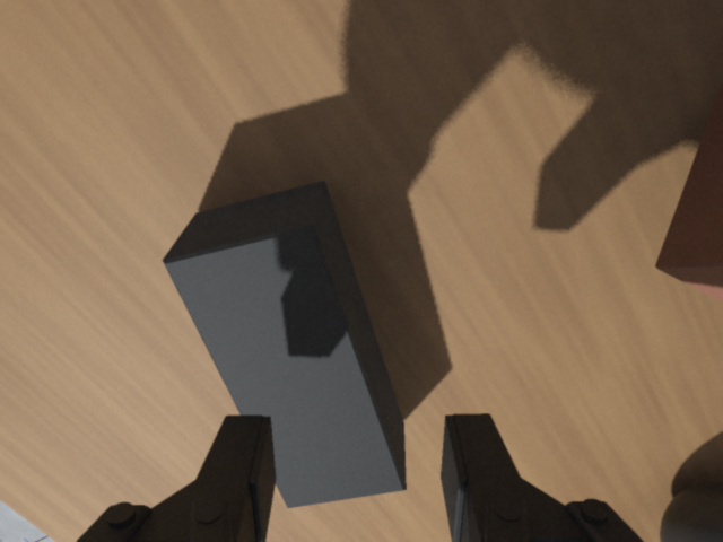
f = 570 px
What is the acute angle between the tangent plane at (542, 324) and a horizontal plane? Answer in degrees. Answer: 0
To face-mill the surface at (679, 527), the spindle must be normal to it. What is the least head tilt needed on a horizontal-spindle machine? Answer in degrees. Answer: 1
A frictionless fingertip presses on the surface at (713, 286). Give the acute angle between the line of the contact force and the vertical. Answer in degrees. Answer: 55
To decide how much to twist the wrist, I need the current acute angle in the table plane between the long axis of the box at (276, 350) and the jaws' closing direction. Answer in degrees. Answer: 74
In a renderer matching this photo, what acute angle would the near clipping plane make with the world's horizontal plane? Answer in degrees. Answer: 30
